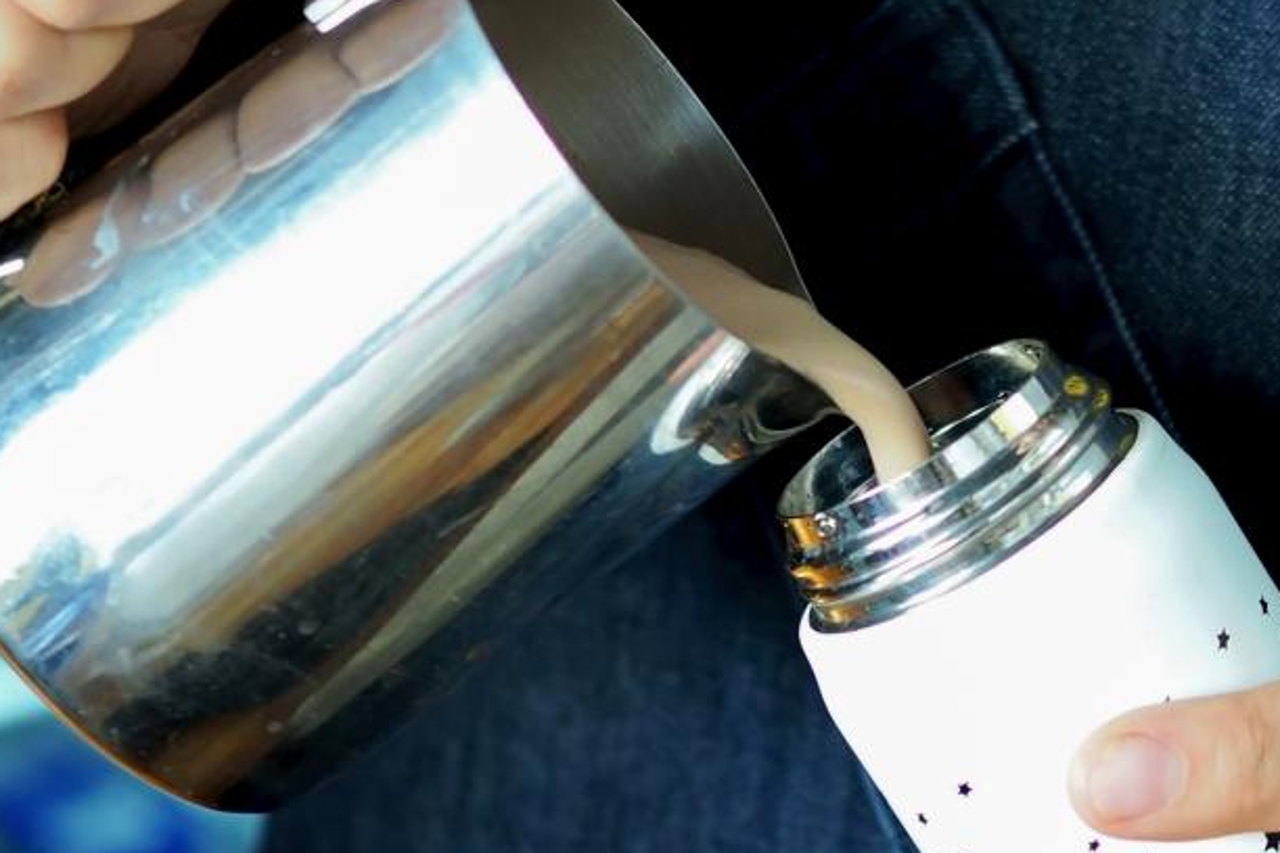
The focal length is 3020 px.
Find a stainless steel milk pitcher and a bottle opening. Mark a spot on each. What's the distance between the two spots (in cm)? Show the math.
Stainless steel milk pitcher: pixel (337, 371), depth ≈ 36.6 cm
Bottle opening: pixel (958, 490), depth ≈ 36.3 cm
Offset in the image plane ≈ 7.6 cm
Depth offset = 36.6 − 36.3 = 0.3 cm
Straight-line distance = √(offset in the image plane² + depth offset²) = √(7.6² + 0.3²) = 7.6 cm
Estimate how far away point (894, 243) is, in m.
0.46
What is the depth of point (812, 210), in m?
0.46
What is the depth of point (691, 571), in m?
0.48
